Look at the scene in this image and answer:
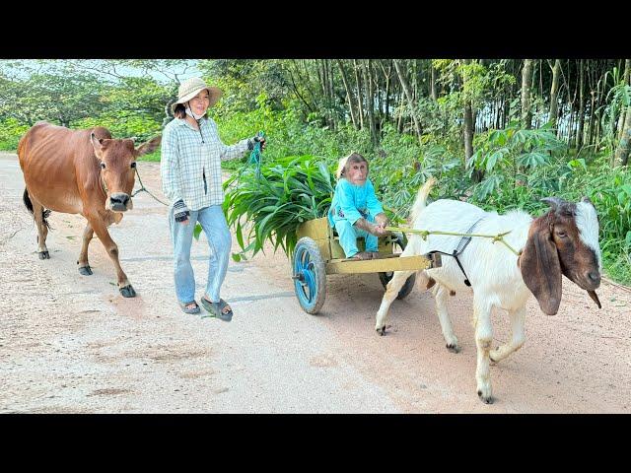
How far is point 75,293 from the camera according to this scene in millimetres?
4805

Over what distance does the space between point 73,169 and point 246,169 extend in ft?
4.57

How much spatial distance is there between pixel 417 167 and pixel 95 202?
360 centimetres

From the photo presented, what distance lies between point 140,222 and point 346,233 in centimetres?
334

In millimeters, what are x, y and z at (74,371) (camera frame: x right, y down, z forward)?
(-1368, 764, 3527)

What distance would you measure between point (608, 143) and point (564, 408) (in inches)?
154

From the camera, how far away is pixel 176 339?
400 cm

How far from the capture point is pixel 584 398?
331cm

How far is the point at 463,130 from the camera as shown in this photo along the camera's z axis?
7992 millimetres

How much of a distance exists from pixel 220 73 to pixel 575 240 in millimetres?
8460

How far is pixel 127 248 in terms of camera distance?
5.85 metres

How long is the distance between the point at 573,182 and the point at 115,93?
16.8ft

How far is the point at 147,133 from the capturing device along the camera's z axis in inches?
274

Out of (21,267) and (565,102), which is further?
(565,102)

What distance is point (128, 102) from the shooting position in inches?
280

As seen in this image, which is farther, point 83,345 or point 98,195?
point 98,195

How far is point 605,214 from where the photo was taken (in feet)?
18.4

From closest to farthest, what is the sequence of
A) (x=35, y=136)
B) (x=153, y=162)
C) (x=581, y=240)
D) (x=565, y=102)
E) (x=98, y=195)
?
(x=581, y=240), (x=98, y=195), (x=35, y=136), (x=153, y=162), (x=565, y=102)

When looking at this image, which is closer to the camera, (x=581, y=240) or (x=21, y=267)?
(x=581, y=240)

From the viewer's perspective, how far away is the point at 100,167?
4.62 metres

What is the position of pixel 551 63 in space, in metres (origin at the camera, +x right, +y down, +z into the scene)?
(3.34, -2.45, 8.79)

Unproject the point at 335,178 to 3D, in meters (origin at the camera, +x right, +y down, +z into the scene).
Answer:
(0.16, -0.45, 4.87)

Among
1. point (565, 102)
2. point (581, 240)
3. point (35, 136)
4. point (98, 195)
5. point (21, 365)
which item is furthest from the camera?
point (565, 102)
